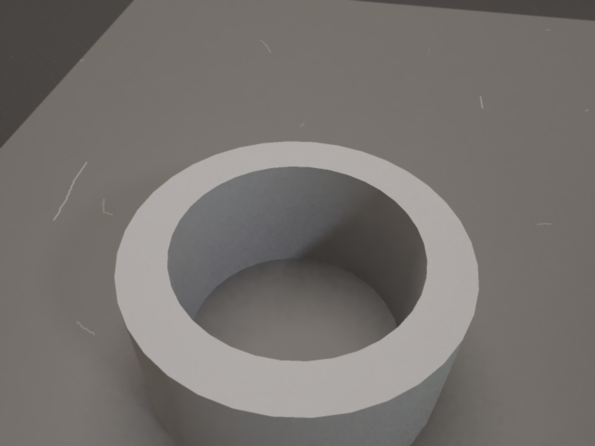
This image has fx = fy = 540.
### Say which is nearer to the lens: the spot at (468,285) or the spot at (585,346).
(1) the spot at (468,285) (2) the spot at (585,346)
(1)

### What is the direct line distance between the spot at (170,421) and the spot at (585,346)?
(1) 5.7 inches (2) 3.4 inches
(1)

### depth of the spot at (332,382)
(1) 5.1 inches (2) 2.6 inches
(1)

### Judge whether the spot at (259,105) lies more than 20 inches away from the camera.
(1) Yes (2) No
(2)

